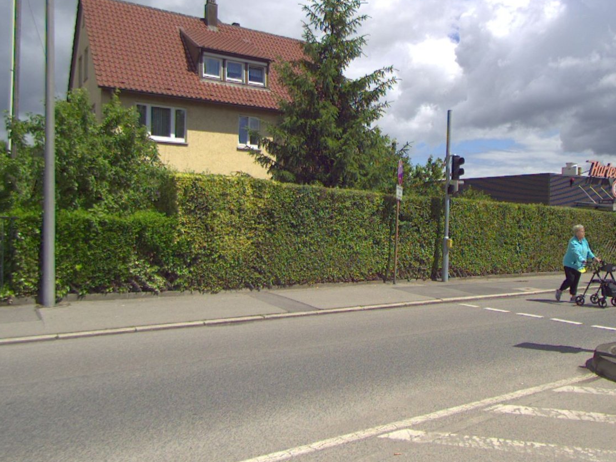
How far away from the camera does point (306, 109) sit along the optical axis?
1631 cm

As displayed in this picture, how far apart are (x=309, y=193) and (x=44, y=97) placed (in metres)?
5.28

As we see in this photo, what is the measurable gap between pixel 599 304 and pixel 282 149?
9224mm

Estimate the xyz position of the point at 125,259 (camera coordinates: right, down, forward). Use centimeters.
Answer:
(-325, 49, 993)

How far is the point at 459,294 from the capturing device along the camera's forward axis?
37.3ft

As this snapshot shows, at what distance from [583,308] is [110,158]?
9211 millimetres

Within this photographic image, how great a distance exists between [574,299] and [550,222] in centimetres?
647

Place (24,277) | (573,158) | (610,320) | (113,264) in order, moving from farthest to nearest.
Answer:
(573,158), (113,264), (24,277), (610,320)

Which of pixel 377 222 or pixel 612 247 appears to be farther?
pixel 612 247

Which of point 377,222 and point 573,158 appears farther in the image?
point 573,158

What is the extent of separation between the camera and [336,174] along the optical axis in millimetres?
15602

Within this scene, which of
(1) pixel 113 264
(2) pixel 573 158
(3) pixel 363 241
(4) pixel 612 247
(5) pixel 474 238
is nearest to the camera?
(1) pixel 113 264

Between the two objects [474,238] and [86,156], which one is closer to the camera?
[86,156]

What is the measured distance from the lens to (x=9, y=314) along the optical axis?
26.7 feet

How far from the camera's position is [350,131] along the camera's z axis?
15.0 meters

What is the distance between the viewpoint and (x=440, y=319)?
8601 mm

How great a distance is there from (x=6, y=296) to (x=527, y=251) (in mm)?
13486

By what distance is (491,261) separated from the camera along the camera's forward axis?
1527 centimetres

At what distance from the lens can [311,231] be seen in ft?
39.1

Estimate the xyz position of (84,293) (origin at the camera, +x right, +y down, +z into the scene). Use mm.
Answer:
(-3837, 1040, 9607)

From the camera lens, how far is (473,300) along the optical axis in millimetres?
10674

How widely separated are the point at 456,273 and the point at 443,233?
4.40 ft

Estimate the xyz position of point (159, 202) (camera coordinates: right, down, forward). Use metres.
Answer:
(-2.96, -0.55, 11.08)
